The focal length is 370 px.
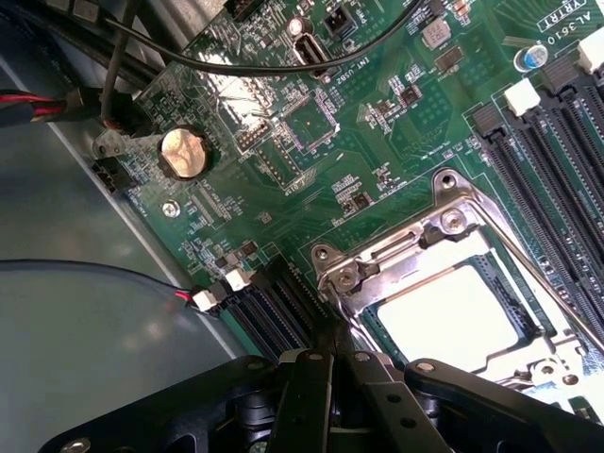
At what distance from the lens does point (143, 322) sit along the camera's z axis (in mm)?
149

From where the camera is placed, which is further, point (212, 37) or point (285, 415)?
point (212, 37)

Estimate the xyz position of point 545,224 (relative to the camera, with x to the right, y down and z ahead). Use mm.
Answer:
(85, -2, 128)

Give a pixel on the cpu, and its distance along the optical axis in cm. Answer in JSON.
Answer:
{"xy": [454, 316], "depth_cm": 14.3}

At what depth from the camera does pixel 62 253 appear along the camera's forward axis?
0.135m

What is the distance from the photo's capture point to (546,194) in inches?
4.94

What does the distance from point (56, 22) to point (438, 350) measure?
207 mm

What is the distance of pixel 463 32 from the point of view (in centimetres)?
11.8

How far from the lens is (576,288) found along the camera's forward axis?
0.435 feet

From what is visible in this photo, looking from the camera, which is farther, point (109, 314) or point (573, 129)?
point (109, 314)

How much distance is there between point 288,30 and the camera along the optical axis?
130 mm

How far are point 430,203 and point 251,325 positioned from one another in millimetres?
96

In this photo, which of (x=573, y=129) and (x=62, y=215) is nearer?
(x=573, y=129)

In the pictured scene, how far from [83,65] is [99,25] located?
0.080 meters

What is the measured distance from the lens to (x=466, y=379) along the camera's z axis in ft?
0.318

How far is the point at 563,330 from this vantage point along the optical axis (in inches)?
5.52

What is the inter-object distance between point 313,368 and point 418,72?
10.1cm

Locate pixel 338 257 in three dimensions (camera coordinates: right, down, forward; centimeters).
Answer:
(1.5, 1.1, 15.5)
